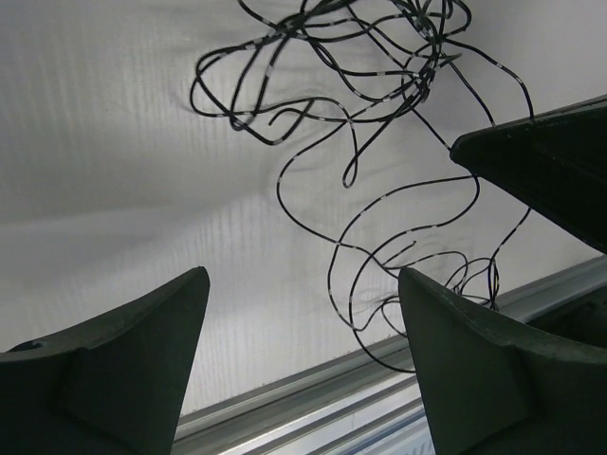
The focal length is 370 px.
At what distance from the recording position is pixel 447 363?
0.097 metres

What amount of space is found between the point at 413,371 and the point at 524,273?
146mm

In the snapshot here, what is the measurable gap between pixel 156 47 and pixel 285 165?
76 millimetres

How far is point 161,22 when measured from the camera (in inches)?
5.65

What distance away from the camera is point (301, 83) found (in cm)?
17.8

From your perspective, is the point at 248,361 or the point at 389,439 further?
the point at 389,439

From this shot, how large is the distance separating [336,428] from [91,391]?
25.4cm

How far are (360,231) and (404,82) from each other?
0.293 ft

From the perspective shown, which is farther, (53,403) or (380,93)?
(380,93)

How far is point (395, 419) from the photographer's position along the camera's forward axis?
1.051ft

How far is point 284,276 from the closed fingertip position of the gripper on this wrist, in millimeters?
63

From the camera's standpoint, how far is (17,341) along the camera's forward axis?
0.160 m

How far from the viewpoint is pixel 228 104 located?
0.543 ft

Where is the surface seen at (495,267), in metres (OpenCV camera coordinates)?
(0.175, 0.025, 0.312)

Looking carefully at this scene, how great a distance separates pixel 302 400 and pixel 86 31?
241mm

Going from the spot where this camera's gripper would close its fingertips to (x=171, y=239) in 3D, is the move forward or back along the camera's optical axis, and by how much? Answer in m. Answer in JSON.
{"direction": "forward", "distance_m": 0.025}

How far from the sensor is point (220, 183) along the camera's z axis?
0.578 ft

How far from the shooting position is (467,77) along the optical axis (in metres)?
0.225

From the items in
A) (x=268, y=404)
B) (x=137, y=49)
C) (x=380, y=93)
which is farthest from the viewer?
(x=268, y=404)

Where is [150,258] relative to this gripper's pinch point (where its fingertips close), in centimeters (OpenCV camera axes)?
(-6.5, -0.8, 2.4)

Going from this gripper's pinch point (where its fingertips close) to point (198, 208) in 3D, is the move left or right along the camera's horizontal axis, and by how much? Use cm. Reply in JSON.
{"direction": "left", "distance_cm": 4.3}

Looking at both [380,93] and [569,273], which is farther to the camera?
[569,273]

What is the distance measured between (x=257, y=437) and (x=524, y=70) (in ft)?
1.020

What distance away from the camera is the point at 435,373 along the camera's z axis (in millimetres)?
106

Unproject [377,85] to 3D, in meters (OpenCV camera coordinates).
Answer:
(0.046, -0.083, 0.198)

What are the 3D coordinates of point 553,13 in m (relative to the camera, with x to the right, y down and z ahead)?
(0.178, -0.153, 0.242)

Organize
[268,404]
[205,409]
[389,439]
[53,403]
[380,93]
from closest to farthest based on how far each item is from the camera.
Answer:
[53,403]
[380,93]
[205,409]
[268,404]
[389,439]
